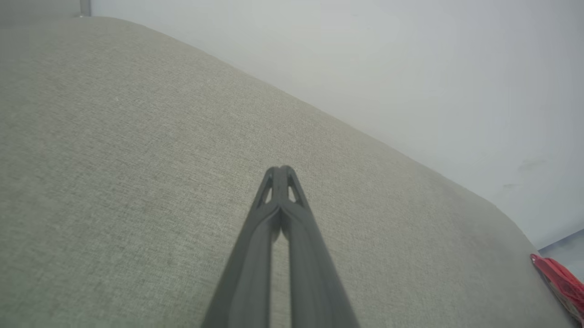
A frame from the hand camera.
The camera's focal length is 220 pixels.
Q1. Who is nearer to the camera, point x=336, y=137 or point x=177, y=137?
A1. Point x=177, y=137 is closest.

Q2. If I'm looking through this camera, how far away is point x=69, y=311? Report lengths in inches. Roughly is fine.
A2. Somewhere near 5 inches.

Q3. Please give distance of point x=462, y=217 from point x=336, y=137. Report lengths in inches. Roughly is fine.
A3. 11 inches

